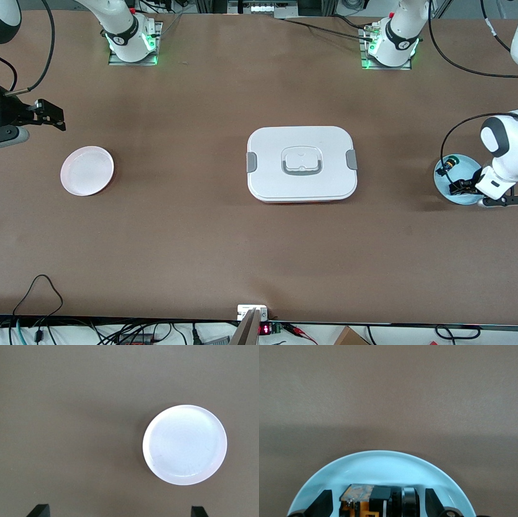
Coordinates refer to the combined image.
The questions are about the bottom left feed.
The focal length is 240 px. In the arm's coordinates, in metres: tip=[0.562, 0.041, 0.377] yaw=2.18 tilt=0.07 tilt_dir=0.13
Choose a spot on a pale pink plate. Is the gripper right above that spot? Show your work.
Pale pink plate: at (185, 444)
Where the gripper would land: (137, 421)
Error right in the picture ≈ 0.106 m
Error up in the picture ≈ -0.054 m
Picture right, in the arm's axes = (cos(yaw), sin(yaw)) = (cos(2.18), sin(2.18)) = (-0.572, 0.820)
Picture up, in the arm's axes = (-sin(yaw), cos(yaw)) = (-0.820, -0.572)
Move = error right * picture right + error up * picture up = 0.106 * (-0.572, 0.820) + (-0.054) * (-0.820, -0.572) = (-0.016, 0.118) m
Goal = tip + move = (0.562, 0.041) + (-0.016, 0.118) = (0.546, 0.159) m
Length of the move = sqrt((-0.016)^2 + 0.118^2) = 0.119 m
Lined up (within 0.02 m)? 0.119 >= 0.02, so no
